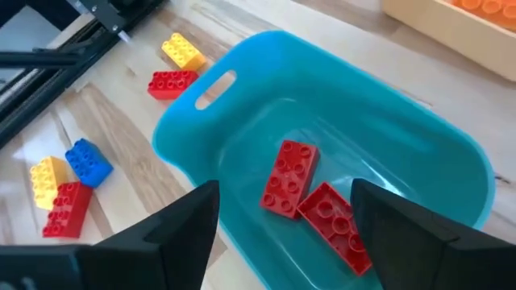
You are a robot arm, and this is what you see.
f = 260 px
The red block at <287, 186> sits 10.9 centimeters from the gripper's fingertips.
To bring the tool in line with the teal bin at <301, 97>, nudge it right.
The side of the gripper that the blue block at <90, 164> is on is the left.
Aligning the fingers with the teal bin at <301, 97>, as seen in the wrist camera, takes a vertical move of 0.8 centimeters up.
In this image, the depth of the teal bin at <301, 97> is roughly 26.0 centimeters.
